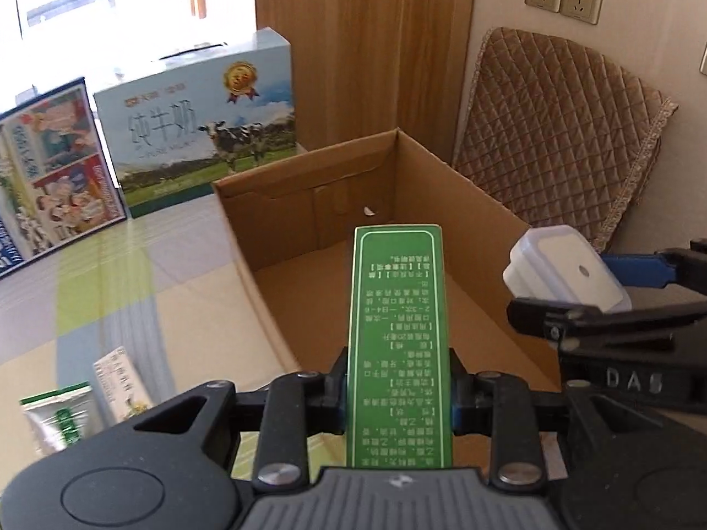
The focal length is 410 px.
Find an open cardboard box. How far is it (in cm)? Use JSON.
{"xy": [276, 259], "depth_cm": 45.6}
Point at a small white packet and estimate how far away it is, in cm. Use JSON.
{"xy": [122, 375], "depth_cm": 30.9}
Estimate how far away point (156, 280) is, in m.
0.430
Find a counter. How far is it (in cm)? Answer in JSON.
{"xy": [133, 281], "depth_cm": 42.7}
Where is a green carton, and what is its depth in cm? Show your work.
Pixel: (398, 342)
Edges: (348, 346), (448, 346)
Apparent size = 448 - 348 = 100 px
Real size ~ 2.9 cm
Depth = focal length * real size / apparent size = 410 * 2.9 / 100 = 11.9 cm
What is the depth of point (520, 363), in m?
0.382
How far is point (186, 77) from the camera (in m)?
0.433
